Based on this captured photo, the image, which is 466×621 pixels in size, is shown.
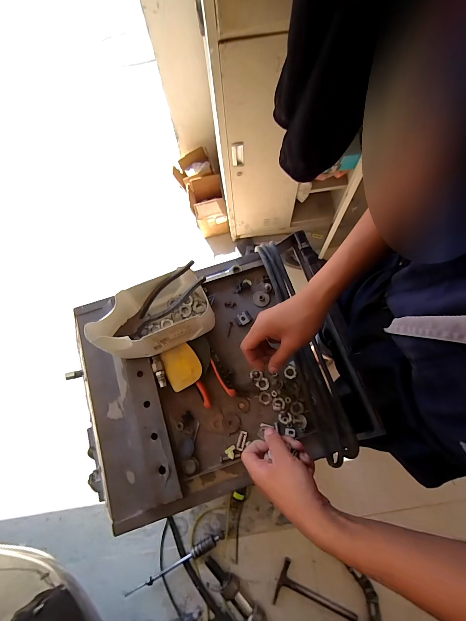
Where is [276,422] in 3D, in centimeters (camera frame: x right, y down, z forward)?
(7.1, 18.5, 45.9)

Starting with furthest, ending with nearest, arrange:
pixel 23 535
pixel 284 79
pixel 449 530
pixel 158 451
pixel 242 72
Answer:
pixel 23 535 → pixel 449 530 → pixel 242 72 → pixel 284 79 → pixel 158 451

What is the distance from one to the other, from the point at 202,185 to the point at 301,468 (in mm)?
1483

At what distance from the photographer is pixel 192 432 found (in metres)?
0.453

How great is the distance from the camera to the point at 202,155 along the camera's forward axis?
1557 millimetres

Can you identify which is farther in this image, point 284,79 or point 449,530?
point 449,530

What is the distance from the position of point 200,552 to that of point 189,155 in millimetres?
1858

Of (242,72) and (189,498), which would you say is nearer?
(189,498)

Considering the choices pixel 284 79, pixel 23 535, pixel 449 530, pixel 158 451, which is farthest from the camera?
pixel 23 535

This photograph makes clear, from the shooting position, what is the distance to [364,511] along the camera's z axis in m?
1.142

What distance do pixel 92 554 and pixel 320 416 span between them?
1.204m

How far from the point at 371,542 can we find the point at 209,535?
1.162 m

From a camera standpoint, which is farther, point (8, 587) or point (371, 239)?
point (8, 587)

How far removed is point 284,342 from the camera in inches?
14.22

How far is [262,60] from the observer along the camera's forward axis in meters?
0.797

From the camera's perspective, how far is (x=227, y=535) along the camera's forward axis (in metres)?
1.161

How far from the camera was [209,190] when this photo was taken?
1.549 metres

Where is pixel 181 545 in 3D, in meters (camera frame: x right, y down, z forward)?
(-0.214, 0.979, 1.158)

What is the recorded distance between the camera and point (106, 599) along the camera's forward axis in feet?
3.520

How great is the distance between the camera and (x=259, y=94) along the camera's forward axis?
0.886 metres

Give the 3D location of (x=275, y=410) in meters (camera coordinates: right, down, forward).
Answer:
(0.071, 0.167, 0.463)

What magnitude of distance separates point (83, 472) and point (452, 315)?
5.358 feet

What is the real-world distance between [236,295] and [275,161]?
2.714ft
